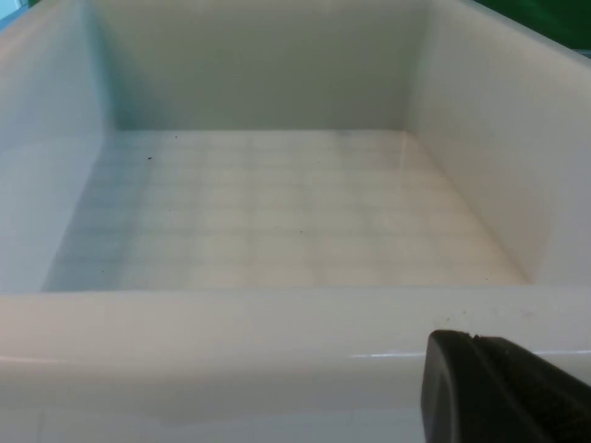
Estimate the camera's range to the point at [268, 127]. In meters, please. Looks like 0.594 m.
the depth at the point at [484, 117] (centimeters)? It's about 44.0 cm away.
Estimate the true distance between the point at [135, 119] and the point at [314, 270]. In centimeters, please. I get 29.3 cm.
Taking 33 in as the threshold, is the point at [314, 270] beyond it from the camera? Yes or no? no
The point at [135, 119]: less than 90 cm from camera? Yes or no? yes
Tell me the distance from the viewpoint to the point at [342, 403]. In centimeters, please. Approximately 13.5 cm.
